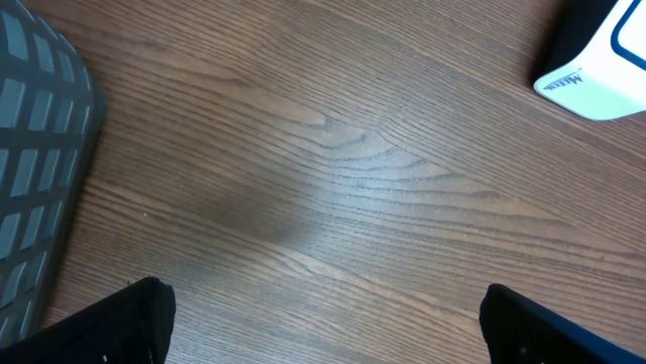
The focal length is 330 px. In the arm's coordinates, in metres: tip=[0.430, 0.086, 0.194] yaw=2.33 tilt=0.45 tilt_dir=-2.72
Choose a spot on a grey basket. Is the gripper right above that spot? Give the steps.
Grey basket: pixel (52, 107)
Going straight down, the gripper lands at: (288, 213)
Error right in the image ≈ -0.138 m
Error up in the image ≈ 0.073 m
Image right, in the arm's axes = (cos(yaw), sin(yaw)) = (cos(2.33), sin(2.33)) = (-0.688, 0.725)
Image up, in the arm's axes = (-sin(yaw), cos(yaw)) = (-0.725, -0.688)
Move = error right × image right + error up × image up = -0.138 × (-0.688, 0.725) + 0.073 × (-0.725, -0.688) = (0.042, -0.150) m
Target = tip + move = (0.430, 0.086) + (0.042, -0.150) = (0.472, -0.064) m
Length of the move = √(0.042² + (-0.150)²) = 0.156 m
Lined up (within 0.02 m)? 0.156 ≥ 0.02, so no
